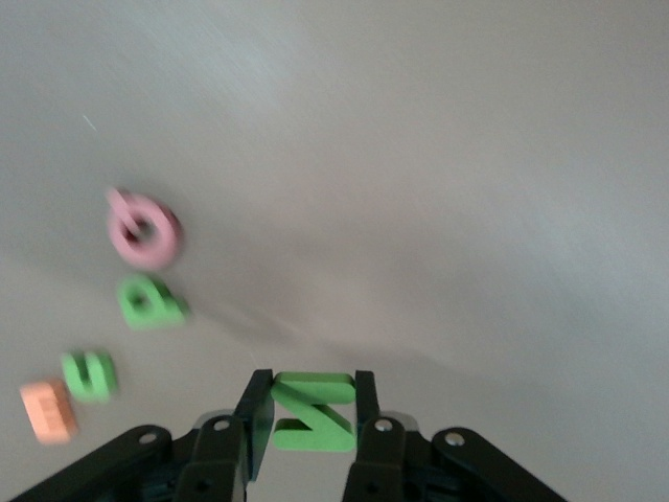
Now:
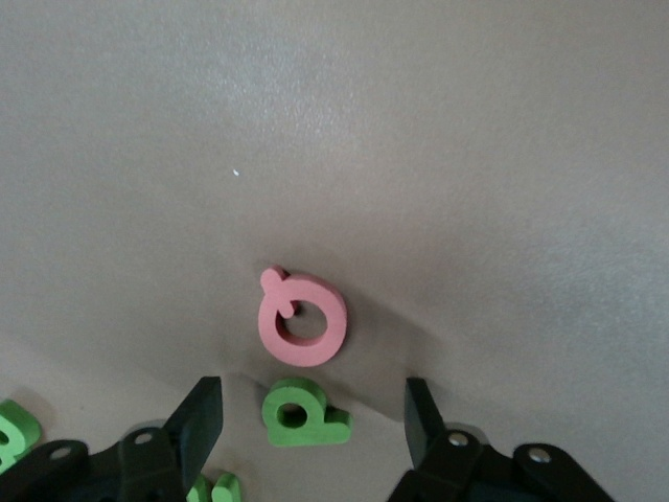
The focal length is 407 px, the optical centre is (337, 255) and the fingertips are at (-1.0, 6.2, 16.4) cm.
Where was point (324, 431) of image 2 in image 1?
[164, 315]
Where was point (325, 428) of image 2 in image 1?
[166, 314]
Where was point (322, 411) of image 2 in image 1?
[163, 302]
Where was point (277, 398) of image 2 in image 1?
[129, 290]
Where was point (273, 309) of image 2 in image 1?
[118, 221]
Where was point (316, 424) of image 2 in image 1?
[159, 311]
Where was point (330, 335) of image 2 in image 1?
[164, 245]
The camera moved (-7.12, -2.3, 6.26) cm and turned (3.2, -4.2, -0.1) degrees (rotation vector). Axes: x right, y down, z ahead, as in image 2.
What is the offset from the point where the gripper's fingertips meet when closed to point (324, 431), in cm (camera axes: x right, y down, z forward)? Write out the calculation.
In image 1: (164, 315)
Lens distortion: small
With the camera's turn undone = (164, 315) rotated by (-3.2, 4.2, 0.1) degrees = (197, 336)
Parallax in x = 197 - 324 = -127 px
Pixels from centre = 197 - 337 = -140 px
Depth = (focal length * move right - pixels from centre * move ahead) / parallax = (407 * (-7.12) - (-140) * 6.26) / (-127) = (-2897.84 - (-876.4)) / (-127) = -2021.44 / (-127) = 15.9 cm
Right of the camera = (x - centre x) * depth / focal length = (324 - 337) * 15.9 / 407 = -0.5 cm
Down from the camera = (y - centre y) * depth / focal length = (431 - 255) * 15.9 / 407 = 6.9 cm
Offset = (right, down, depth) - fingertips = (-0.5, 6.9, 15.9) - (-1.0, 6.2, 16.4) = (0.5, 0.7, -0.5) cm
Would closing now pinch that exact spot? yes
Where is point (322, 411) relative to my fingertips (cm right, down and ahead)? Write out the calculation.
In image 1: (163, 302)
Lens distortion: small
With the camera's turn undone = (163, 302) rotated by (-3.2, 4.2, 0.1) degrees = (196, 323)
Parallax in x = 196 - 322 = -126 px
Pixels from centre = 196 - 337 = -141 px
Depth = (focal length * move right - pixels from centre * move ahead) / parallax = (407 * (-7.12) - (-141) * 6.26) / (-126) = (-2897.84 - (-882.66)) / (-126) = -2015.18 / (-126) = 16.0 cm
Right of the camera = (x - centre x) * depth / focal length = (322 - 337) * 16.0 / 407 = -0.6 cm
Down from the camera = (y - centre y) * depth / focal length = (411 - 255) * 16.0 / 407 = 6.1 cm
Offset = (right, down, depth) - fingertips = (-0.6, 6.1, 16.0) - (-1.0, 6.2, 16.4) = (0.4, -0.1, -0.4) cm
Would closing now pinch that exact spot? yes
